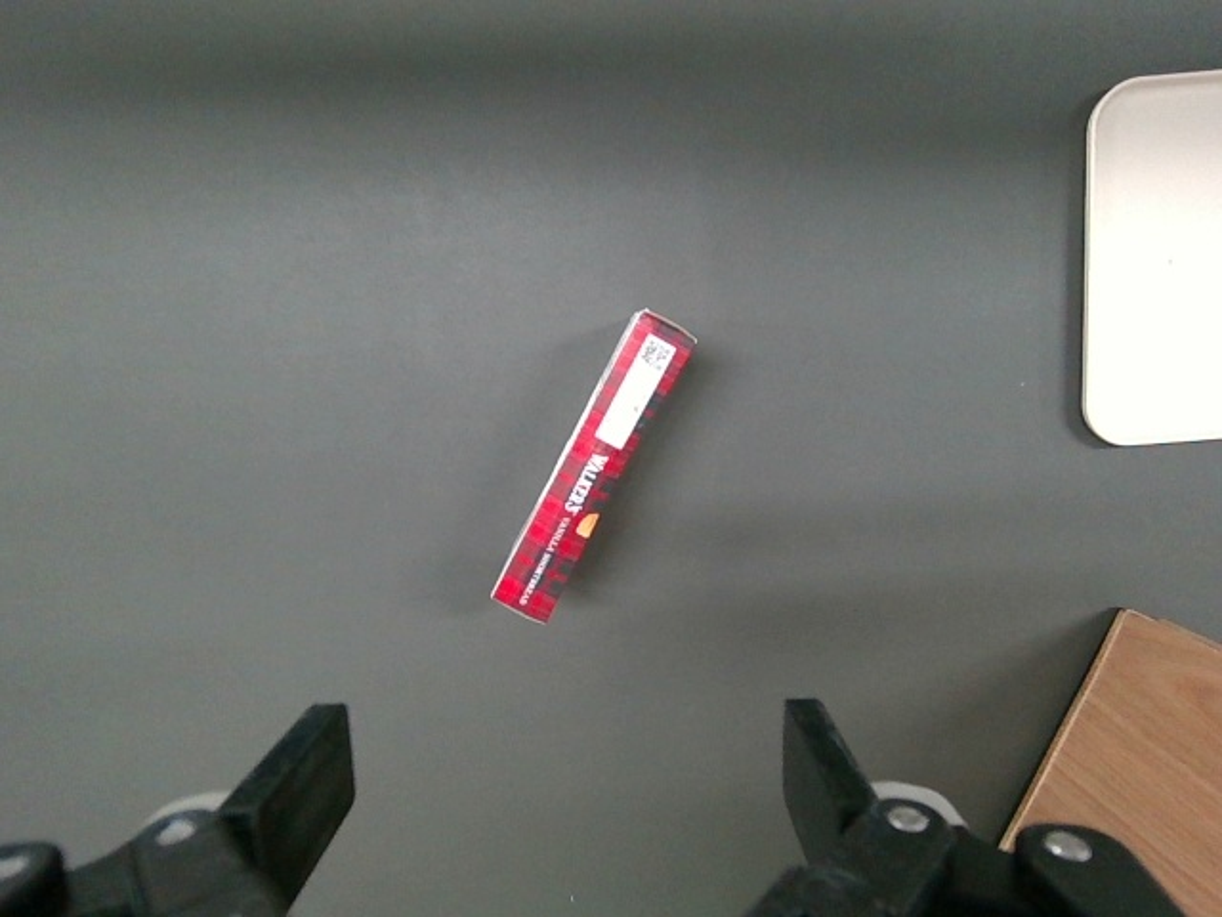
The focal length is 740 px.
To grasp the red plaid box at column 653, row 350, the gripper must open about four centimetres.
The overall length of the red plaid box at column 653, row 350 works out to twenty-two centimetres.
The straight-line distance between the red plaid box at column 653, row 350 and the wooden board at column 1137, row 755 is forty-four centimetres.
